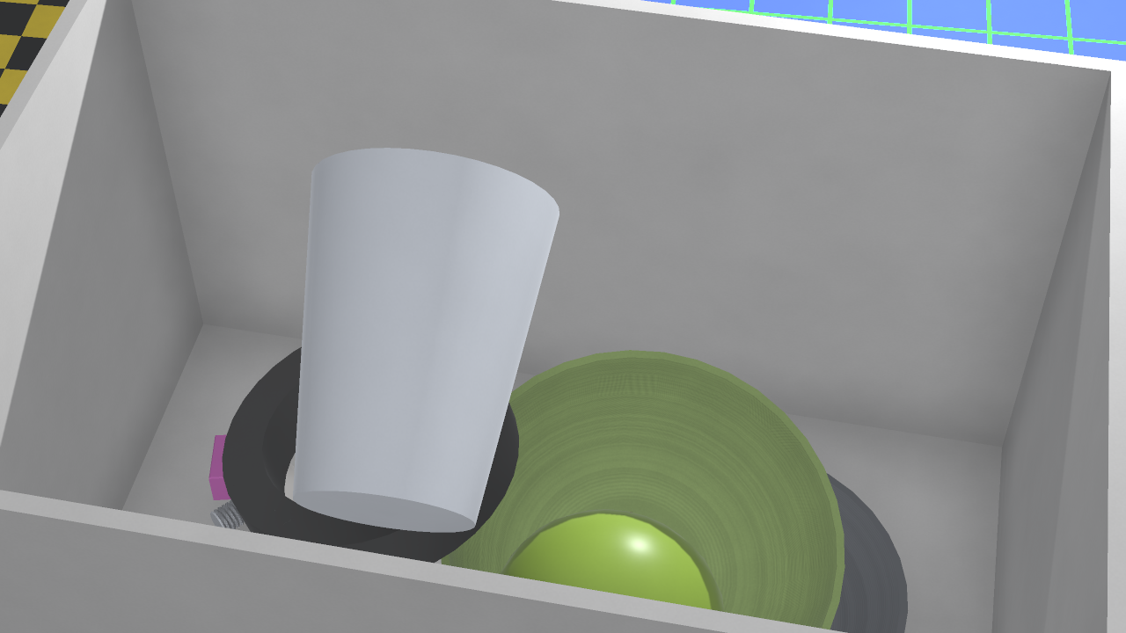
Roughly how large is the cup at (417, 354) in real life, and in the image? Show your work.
True size ≈ 12.8 cm
Edge pixels: (398, 528), (440, 152)
Size in pixels = √((440 − 398)² + (528 − 152)²) = 378 px
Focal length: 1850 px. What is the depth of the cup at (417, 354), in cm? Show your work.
Depth = focal length × true size ÷ size in pixels = 1850 × 12.8 ÷ 378 = 62.6 cm
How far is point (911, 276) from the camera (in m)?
0.747
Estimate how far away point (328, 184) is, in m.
0.616
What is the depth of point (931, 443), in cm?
81.6
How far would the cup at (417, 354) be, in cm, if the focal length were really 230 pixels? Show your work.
Depth = focal length × true size ÷ size in pixels = 230 × 12.8 ÷ 378 = 7.8 cm
